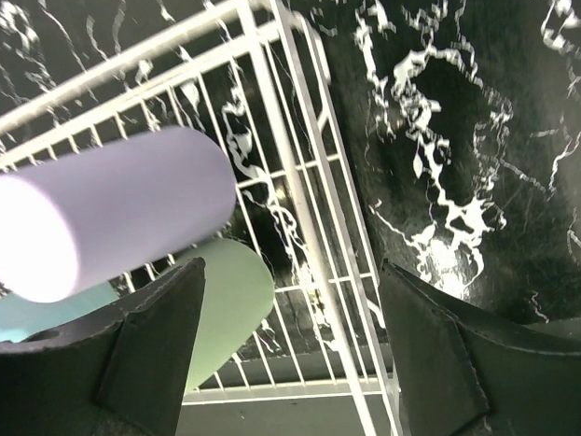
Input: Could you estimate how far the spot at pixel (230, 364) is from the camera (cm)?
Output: Approx. 37.1 cm.
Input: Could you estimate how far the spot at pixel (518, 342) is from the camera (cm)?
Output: Approx. 7.0 cm.
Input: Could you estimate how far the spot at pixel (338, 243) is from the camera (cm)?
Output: Approx. 30.0 cm.
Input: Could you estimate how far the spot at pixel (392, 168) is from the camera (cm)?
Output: Approx. 27.2 cm.
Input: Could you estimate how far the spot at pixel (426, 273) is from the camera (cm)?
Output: Approx. 28.5 cm.
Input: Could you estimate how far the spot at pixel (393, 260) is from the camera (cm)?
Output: Approx. 29.0 cm.
